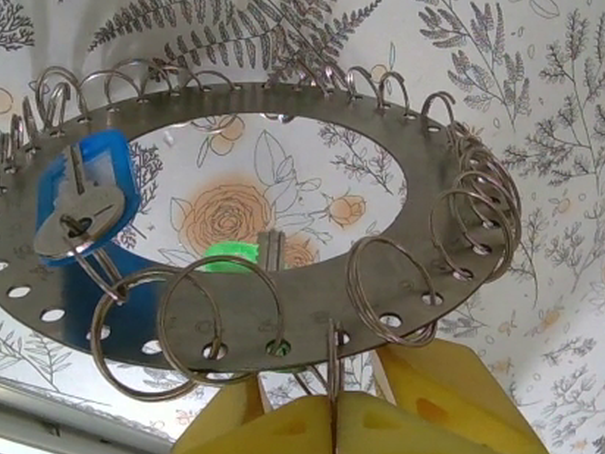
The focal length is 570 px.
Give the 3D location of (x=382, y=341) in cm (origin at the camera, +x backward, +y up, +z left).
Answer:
(-10.8, -2.1, -1.5)

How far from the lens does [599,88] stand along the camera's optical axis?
294mm

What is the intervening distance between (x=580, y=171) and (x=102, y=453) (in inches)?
11.90

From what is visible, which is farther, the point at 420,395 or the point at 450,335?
the point at 450,335

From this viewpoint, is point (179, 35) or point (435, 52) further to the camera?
point (435, 52)

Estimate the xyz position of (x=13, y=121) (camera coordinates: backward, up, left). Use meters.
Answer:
(-0.188, 0.035, 0.094)

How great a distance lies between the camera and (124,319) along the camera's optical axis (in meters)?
0.11

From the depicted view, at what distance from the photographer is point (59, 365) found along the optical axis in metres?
0.26

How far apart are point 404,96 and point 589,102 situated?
4.62 inches

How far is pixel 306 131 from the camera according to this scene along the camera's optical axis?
0.24 meters

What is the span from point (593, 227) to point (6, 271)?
0.34m

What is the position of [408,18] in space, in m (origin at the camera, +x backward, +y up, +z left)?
(-0.232, 0.086, -0.044)

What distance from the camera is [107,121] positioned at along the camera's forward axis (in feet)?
0.64

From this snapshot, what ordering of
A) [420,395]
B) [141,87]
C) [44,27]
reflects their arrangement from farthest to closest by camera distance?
1. [141,87]
2. [44,27]
3. [420,395]

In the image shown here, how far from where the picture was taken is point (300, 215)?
263 mm

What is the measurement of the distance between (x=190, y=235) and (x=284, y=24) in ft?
0.31

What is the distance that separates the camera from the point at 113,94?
0.20 m

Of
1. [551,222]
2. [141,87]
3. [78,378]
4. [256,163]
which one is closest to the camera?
[141,87]

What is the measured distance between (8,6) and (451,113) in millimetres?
183

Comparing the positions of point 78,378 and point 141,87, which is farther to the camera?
point 78,378

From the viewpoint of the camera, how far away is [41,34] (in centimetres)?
18.6

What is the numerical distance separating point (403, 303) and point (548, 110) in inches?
8.49

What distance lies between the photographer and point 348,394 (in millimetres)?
88
